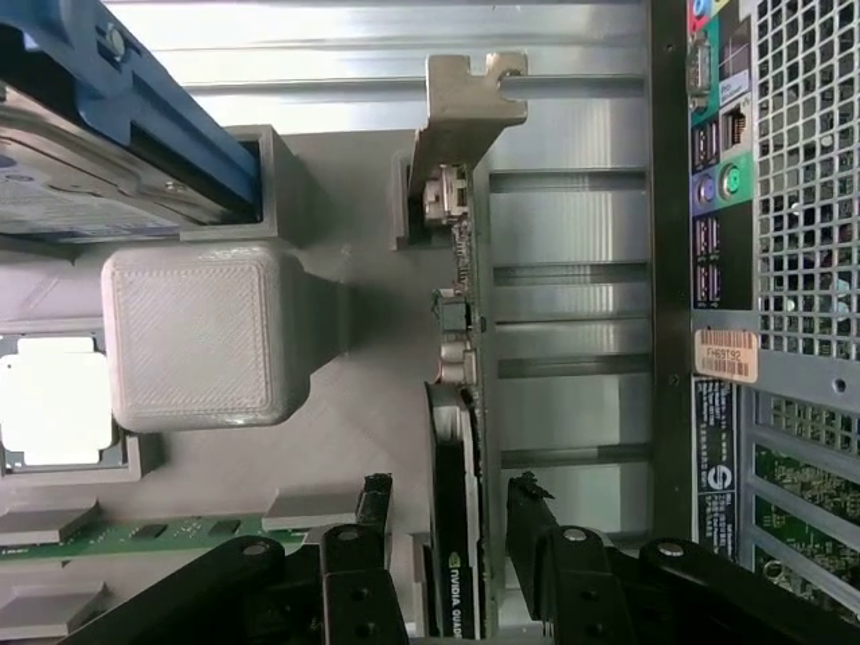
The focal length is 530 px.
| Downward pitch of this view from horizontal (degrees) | 85 |
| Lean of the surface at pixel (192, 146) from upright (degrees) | 2 |
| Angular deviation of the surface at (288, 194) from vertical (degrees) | 7 |
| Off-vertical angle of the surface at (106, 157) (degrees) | 1 |
